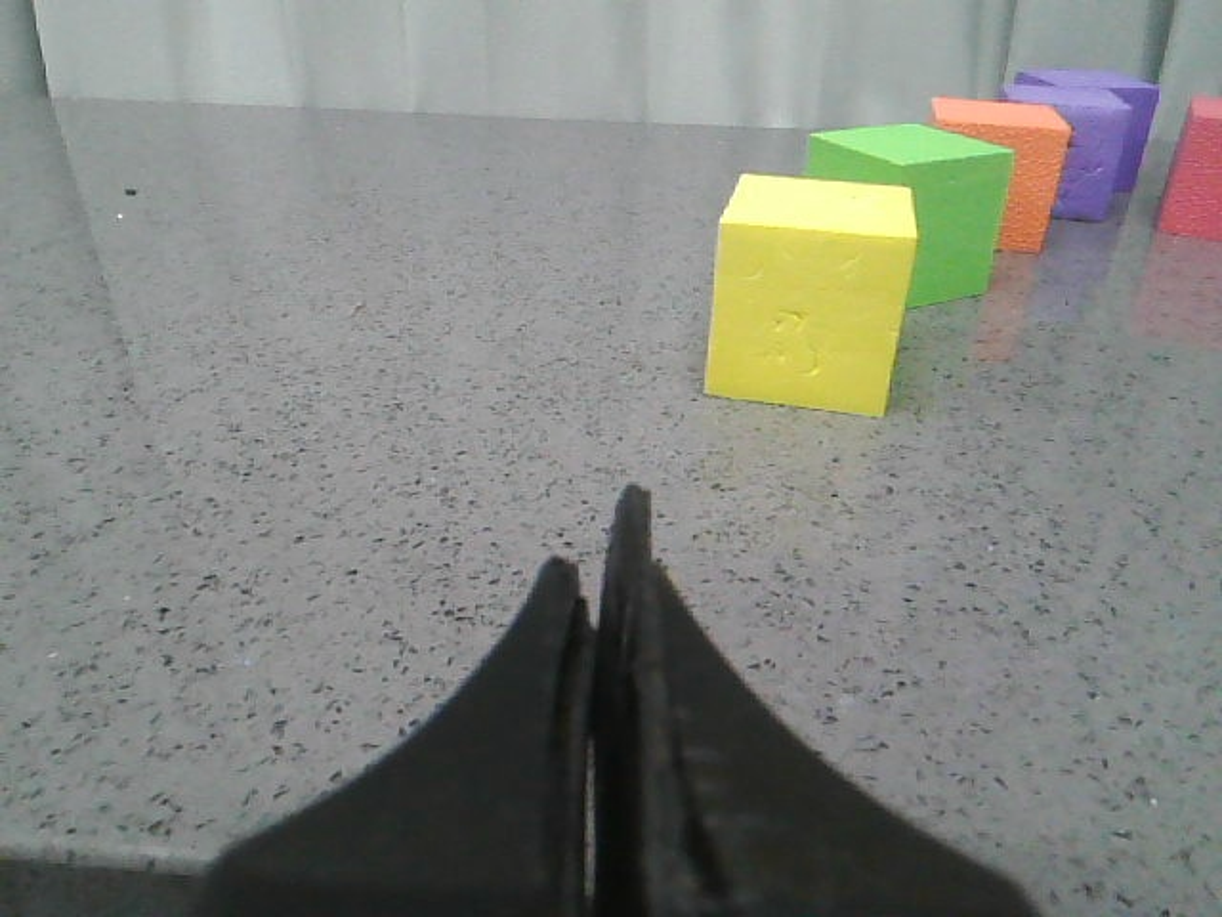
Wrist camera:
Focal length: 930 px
Reading the image from right to left, which do you come to first, the yellow cube @ <816, 253> or the big orange cube @ <1033, 132>? Answer: The big orange cube
In a depth visualization where nearer surfaces are drawn brighter, which would appear darker, the big orange cube @ <1033, 132> or the yellow cube @ <816, 253>? Answer: The big orange cube
Turned a quarter turn clockwise, would the big orange cube @ <1033, 132> sit above the yellow cube @ <816, 253> in the picture? Answer: No
